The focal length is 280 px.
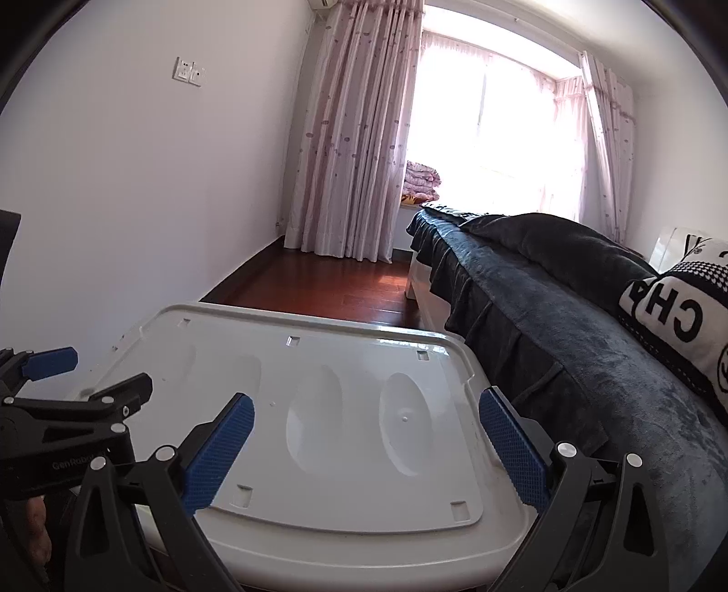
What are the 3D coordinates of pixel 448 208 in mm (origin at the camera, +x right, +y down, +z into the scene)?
(360, -476, 1139)

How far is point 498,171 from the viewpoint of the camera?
81.28 inches

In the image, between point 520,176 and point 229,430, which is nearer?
point 229,430

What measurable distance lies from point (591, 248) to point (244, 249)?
5.101 feet

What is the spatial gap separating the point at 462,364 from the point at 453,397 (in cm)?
9.4

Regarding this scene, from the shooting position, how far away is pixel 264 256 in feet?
5.676

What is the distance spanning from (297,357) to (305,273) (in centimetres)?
134.9

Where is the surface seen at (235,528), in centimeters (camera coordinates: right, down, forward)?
(-12.1, 19.6, 18.2)

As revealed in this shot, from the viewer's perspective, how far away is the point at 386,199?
1855 mm

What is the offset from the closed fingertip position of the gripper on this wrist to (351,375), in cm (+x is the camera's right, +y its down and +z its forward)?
(-2.5, 5.3, 28.3)

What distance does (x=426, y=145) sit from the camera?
1.928m

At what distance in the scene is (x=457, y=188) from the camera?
6.798ft

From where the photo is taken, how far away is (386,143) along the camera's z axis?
1.657m

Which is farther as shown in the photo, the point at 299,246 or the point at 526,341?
the point at 299,246

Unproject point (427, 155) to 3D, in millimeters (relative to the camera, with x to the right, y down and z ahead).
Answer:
(484, -1297, 1957)

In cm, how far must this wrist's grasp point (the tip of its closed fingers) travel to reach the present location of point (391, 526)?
18.6

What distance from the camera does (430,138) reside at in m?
1.913

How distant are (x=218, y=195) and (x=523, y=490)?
1.314m

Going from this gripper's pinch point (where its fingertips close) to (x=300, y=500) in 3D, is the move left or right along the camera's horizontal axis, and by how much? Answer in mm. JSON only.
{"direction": "left", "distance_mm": 66}

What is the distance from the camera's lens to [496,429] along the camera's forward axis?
95mm

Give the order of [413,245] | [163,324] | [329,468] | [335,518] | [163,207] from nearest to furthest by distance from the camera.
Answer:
[335,518]
[329,468]
[163,324]
[163,207]
[413,245]

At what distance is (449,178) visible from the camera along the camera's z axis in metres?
2.036

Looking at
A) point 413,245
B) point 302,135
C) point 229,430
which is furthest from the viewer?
point 302,135

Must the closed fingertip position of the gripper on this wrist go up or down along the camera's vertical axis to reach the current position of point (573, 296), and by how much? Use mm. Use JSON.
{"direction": "up", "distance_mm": 75}

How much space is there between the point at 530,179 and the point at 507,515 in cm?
283.1

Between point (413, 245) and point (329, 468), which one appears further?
point (413, 245)

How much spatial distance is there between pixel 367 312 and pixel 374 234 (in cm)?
80.8
